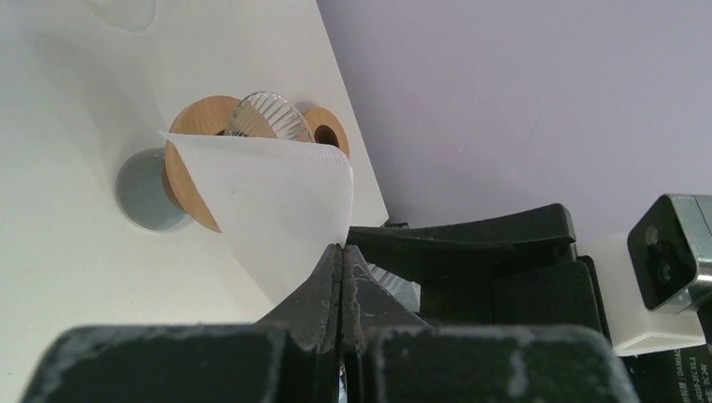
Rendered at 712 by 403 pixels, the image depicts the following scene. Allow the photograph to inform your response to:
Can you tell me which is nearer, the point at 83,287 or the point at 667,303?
the point at 667,303

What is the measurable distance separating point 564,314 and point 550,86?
56.5cm

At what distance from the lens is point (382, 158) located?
85.0cm

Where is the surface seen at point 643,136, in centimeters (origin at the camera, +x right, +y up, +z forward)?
(44.2, 9.9, 62.4)

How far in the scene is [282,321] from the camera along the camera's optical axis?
0.259 feet

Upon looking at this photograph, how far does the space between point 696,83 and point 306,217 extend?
0.668m

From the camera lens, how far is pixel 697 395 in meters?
0.200

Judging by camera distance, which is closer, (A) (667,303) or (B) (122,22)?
(A) (667,303)

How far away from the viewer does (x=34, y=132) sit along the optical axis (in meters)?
0.343

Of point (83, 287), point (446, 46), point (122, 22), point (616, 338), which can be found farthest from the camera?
point (446, 46)

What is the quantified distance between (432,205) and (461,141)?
0.149 meters

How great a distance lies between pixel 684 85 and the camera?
57.8 cm

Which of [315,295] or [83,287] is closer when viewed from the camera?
[315,295]

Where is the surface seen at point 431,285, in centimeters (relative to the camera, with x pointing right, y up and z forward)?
(4.7, -5.3, 25.1)

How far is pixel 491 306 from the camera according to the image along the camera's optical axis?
0.221 m

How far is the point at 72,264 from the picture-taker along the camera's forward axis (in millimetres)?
352

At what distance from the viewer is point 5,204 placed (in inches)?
12.56

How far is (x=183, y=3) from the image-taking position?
0.491 meters

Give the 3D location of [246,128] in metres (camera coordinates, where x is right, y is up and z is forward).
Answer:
(-0.096, 0.063, 0.346)

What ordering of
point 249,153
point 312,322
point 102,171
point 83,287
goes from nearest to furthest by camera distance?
1. point 312,322
2. point 249,153
3. point 83,287
4. point 102,171

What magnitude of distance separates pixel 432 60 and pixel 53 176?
60.2cm

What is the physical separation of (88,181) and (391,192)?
1.962 feet

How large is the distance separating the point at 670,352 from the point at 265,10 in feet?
2.044
